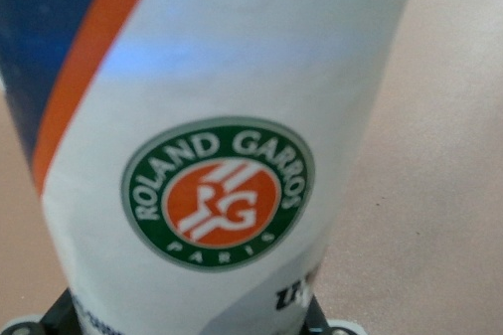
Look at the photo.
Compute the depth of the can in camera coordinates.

2.1 inches from the camera.

